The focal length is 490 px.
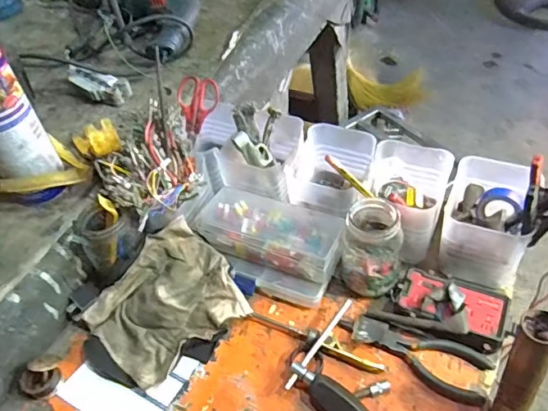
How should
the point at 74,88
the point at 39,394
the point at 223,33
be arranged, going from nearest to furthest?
the point at 39,394
the point at 74,88
the point at 223,33

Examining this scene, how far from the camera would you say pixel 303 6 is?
3.044ft

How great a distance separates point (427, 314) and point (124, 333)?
0.317m

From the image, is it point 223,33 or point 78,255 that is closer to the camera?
point 78,255

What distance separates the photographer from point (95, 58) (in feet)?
2.684

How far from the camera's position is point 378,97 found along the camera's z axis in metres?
1.376

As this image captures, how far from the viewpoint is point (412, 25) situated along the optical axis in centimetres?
188.8

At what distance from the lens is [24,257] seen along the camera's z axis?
539mm

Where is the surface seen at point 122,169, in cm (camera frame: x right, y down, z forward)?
(-16.8, -4.0, 55.6)

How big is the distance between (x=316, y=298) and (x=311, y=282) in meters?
0.018

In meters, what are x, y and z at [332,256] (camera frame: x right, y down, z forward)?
(0.063, 0.055, 0.525)

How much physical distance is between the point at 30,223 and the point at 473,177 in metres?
0.504

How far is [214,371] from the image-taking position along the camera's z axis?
0.504m

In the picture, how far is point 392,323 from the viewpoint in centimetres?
50.9

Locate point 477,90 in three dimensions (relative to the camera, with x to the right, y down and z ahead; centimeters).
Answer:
(64.1, -36.3, 154.2)

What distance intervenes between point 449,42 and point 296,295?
1513 mm

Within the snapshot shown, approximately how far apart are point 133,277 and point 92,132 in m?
0.162

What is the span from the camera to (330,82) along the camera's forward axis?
1.211m

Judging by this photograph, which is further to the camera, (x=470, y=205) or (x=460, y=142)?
(x=460, y=142)

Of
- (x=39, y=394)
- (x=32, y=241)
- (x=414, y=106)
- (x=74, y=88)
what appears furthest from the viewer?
(x=414, y=106)

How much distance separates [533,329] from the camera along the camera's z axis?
1.146 feet

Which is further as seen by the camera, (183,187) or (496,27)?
(496,27)

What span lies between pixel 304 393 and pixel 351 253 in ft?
0.489
